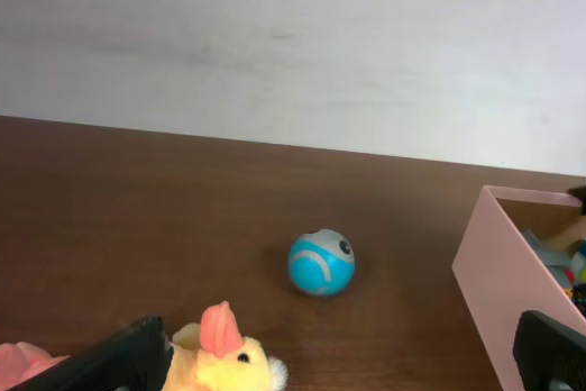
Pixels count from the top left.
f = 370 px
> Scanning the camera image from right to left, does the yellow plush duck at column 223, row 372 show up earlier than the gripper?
no
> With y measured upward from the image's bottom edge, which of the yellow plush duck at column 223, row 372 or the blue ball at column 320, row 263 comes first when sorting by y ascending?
the yellow plush duck
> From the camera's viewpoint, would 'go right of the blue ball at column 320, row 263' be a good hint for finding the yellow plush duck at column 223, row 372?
no
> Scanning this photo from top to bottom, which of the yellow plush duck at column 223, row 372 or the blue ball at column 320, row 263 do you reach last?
the yellow plush duck
